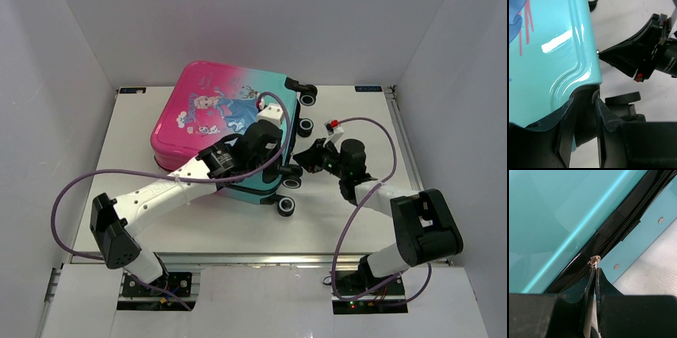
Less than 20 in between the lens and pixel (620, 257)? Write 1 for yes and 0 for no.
1
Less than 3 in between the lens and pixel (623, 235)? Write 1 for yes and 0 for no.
0
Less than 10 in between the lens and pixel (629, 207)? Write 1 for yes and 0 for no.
1
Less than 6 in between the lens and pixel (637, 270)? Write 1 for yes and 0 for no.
0
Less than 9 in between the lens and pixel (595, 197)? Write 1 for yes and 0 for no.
1
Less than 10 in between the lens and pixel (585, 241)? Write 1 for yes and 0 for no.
1
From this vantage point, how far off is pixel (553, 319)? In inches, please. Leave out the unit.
1.3
